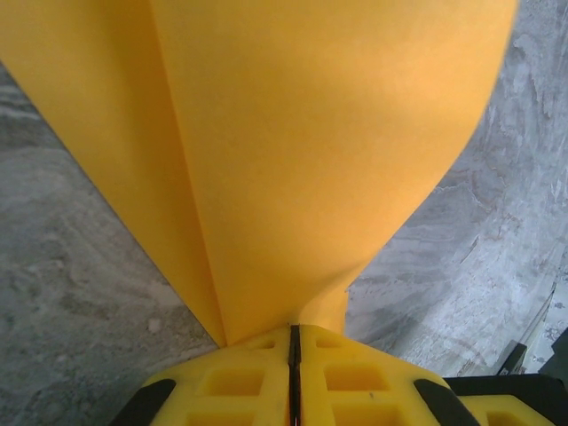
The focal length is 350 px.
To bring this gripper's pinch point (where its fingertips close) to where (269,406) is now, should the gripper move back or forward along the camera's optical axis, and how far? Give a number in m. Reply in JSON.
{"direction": "back", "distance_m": 0.038}

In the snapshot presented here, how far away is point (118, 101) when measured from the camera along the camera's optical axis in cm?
5.0

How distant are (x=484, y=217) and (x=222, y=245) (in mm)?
174

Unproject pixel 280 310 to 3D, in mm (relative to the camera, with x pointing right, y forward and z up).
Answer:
(-2, 88, -25)

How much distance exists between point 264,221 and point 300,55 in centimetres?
3.5

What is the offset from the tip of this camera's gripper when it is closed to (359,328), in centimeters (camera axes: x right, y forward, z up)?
(2.4, 3.0, -0.6)

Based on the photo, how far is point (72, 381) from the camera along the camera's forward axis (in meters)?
0.056

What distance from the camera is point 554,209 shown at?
0.365m

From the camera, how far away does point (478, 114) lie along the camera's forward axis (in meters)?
0.148

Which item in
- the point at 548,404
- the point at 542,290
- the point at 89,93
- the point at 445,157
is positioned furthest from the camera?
the point at 542,290

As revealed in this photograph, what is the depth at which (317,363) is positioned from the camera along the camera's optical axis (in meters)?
0.069

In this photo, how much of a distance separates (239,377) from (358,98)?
7.0cm

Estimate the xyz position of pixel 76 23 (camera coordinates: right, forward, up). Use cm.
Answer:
(-2.7, 4.5, 2.5)

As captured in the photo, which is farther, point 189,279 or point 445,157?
point 445,157

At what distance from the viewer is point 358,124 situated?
90 millimetres

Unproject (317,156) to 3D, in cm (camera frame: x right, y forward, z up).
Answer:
(0.7, 8.3, 1.3)

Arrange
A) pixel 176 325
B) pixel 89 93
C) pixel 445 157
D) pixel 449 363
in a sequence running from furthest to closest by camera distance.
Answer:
pixel 449 363
pixel 445 157
pixel 176 325
pixel 89 93

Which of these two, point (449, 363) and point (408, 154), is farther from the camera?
point (449, 363)

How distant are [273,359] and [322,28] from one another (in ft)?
0.227

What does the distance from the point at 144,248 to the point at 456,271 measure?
17.1 cm

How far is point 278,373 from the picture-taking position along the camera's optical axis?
0.065m

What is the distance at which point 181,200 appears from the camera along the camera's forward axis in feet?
0.202

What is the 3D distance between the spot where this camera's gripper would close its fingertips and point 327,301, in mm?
17

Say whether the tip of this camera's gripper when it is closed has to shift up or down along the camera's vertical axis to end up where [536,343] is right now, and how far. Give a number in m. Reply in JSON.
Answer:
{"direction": "down", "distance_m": 0.154}

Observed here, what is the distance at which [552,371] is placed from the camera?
5.02 inches

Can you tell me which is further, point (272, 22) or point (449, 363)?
point (449, 363)

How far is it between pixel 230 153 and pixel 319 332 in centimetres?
4.7
